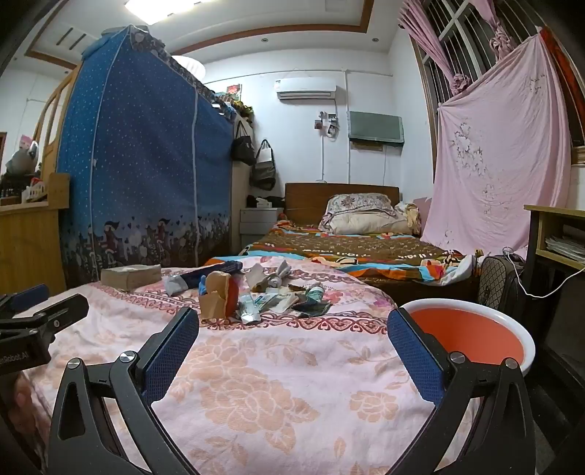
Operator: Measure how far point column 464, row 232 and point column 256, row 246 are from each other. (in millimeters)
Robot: 1370 mm.
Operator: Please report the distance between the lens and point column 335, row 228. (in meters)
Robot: 2.095 m.
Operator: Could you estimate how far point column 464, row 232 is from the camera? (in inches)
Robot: 46.8 in.
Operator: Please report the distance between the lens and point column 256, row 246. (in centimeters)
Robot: 123.2 cm.
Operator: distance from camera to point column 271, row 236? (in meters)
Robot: 1.764 m.
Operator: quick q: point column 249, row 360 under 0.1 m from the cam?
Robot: Nope.
